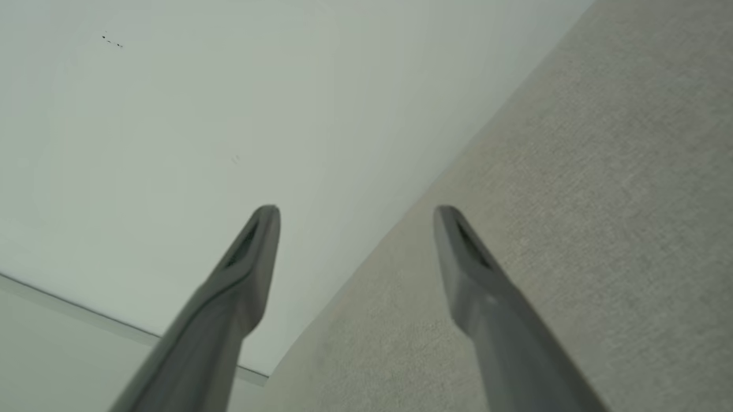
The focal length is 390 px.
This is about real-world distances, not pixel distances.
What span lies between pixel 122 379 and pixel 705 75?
1177mm

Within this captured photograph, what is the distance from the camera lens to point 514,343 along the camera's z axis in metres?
0.070

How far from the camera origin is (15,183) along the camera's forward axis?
2.504 feet

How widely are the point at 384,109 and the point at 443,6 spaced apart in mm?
171

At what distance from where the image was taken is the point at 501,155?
14.18 inches

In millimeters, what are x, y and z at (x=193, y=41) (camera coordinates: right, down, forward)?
(-270, -258, 580)

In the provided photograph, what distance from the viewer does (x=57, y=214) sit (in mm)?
809

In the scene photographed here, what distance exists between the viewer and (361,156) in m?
0.675

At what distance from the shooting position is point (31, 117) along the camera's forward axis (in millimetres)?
673

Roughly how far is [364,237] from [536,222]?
52.6cm

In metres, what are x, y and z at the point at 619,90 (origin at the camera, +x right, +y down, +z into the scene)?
(0.173, -0.079, 0.263)

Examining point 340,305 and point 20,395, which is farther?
point 20,395

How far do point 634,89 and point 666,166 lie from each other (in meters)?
0.073

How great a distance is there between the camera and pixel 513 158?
0.340m

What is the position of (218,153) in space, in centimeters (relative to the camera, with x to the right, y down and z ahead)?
(-27.1, -9.7, 69.3)

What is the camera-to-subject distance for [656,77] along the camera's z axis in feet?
0.785

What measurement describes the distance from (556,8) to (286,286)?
28.76 inches

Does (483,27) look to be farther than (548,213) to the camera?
Yes

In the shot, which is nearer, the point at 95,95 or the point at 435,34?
the point at 435,34

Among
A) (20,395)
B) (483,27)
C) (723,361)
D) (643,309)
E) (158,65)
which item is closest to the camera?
(723,361)

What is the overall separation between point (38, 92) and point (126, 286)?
0.497 metres

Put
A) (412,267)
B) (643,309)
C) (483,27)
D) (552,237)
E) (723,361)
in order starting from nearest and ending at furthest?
(723,361), (643,309), (552,237), (412,267), (483,27)

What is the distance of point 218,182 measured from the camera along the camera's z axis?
2.399ft
